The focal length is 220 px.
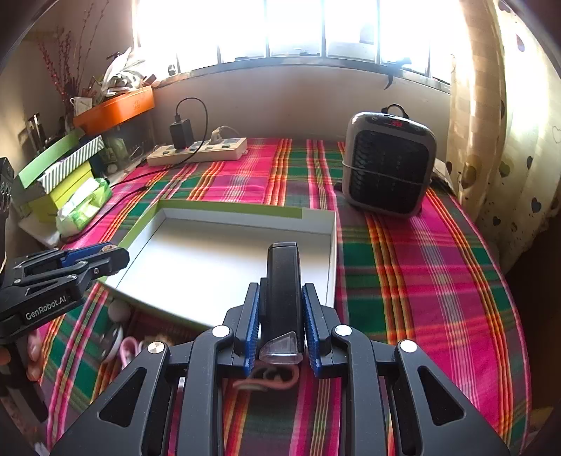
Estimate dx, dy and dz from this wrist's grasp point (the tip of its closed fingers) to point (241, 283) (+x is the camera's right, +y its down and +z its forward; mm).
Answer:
(-38, 11, 79)

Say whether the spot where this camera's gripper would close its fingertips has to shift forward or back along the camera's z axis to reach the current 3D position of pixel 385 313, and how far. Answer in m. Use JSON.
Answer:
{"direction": "forward", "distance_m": 0.047}

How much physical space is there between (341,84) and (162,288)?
0.550m

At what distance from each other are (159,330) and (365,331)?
0.632 ft

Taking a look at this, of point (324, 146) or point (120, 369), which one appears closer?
point (120, 369)

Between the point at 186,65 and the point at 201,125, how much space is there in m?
0.209

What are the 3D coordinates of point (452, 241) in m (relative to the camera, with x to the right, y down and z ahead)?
(0.248, 0.009, 0.234)

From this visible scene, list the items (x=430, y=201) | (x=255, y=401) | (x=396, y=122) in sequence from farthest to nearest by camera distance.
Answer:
1. (x=430, y=201)
2. (x=396, y=122)
3. (x=255, y=401)

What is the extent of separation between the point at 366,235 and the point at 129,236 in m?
0.296

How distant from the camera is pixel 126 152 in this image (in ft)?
1.574

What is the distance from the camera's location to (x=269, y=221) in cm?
25.4

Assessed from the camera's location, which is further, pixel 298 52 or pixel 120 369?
pixel 298 52

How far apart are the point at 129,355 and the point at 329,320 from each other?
178 mm

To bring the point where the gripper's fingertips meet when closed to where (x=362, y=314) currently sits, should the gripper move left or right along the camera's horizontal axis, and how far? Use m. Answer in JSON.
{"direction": "right", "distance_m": 0.075}

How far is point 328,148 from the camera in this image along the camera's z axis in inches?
18.04

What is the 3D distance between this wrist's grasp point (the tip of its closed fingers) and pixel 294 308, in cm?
2.8

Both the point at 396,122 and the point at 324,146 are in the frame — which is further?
the point at 324,146

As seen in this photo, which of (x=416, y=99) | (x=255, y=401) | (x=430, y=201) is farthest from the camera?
(x=416, y=99)

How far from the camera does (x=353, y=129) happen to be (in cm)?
22.7

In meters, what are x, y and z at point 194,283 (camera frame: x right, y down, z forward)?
(-0.088, 0.051, 0.209)

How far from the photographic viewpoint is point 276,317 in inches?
3.96

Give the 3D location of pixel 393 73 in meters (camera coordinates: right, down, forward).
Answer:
(0.276, -0.391, 0.355)

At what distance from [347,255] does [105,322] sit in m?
0.291

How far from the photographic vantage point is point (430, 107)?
0.379 metres

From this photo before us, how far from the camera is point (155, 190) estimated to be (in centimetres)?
36.2

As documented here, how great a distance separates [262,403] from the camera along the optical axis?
5.00 inches

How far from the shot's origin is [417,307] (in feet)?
0.573
